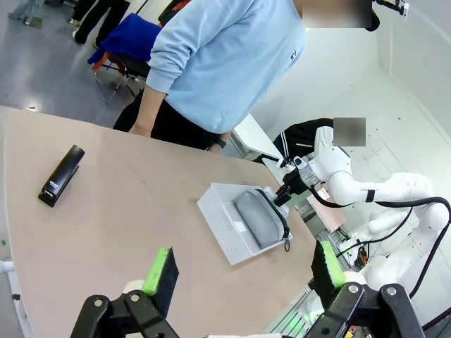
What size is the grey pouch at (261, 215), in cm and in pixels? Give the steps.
True size ≈ 18.3 cm
Endpoints: (246, 191), (278, 241)
Apparent size = √((278 - 246)² + (241 - 191)²) = 59 px
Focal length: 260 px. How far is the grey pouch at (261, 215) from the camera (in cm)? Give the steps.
Distance = focal length · true size / apparent size = 260 · 18.3 / 59 = 80.6 cm
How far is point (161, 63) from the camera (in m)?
0.626
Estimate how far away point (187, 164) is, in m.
0.770
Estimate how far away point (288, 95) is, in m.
2.838
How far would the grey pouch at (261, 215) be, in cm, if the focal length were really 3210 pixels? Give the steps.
Distance = focal length · true size / apparent size = 3210 · 18.3 / 59 = 995.6 cm
